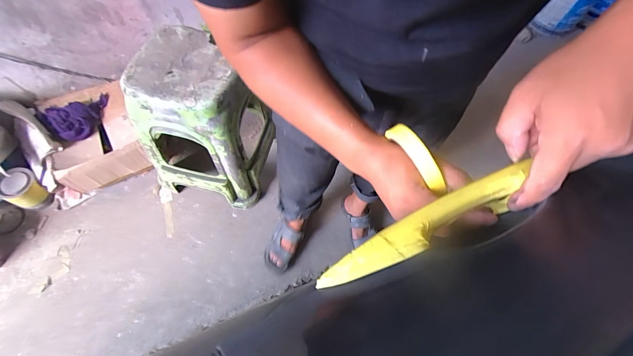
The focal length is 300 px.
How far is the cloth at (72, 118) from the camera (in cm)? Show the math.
Opposite edges: (36, 116), (108, 98)
Real size ≈ 26.6 cm
Apparent size = √((108 - 36)² + (116 - 98)²) = 74 px
Distance = focal length × real size / apparent size = 300 × 26.6 / 74 = 107.8 cm
